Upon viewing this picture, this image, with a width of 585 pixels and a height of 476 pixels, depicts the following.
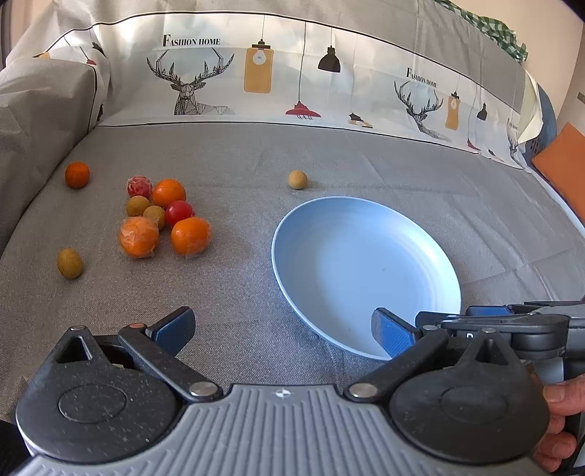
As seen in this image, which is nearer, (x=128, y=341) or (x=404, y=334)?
(x=128, y=341)

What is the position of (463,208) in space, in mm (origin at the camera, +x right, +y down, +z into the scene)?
(323, -64, 413)

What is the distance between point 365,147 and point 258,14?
1.257 feet

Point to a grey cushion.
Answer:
(37, 109)

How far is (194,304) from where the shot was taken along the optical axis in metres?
0.22

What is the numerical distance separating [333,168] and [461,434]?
411 millimetres

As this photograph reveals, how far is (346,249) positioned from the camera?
286 mm

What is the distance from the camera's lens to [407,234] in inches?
11.93

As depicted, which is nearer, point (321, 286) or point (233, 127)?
point (321, 286)

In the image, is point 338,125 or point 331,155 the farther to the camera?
point 338,125

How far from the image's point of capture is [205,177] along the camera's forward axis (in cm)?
34.4

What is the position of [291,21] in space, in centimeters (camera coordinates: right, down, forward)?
(1.4, -49.9, 46.1)

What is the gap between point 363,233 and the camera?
0.31 m

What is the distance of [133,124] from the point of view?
1.385 ft

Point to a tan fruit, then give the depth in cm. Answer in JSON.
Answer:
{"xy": [69, 263], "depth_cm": 19.0}

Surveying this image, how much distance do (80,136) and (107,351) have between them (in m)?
0.45

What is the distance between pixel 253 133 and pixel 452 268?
38.3 centimetres

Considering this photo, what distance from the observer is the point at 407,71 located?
0.58 m

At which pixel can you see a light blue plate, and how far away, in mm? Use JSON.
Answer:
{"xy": [365, 264], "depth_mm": 276}

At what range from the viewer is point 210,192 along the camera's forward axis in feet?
1.06
